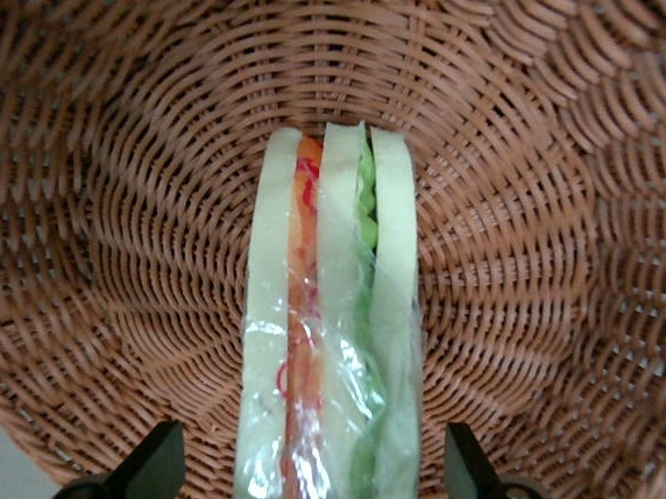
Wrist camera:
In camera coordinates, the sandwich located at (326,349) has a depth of twelve centimetres.
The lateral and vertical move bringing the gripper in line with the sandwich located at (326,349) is one centimetre right and four centimetres up.
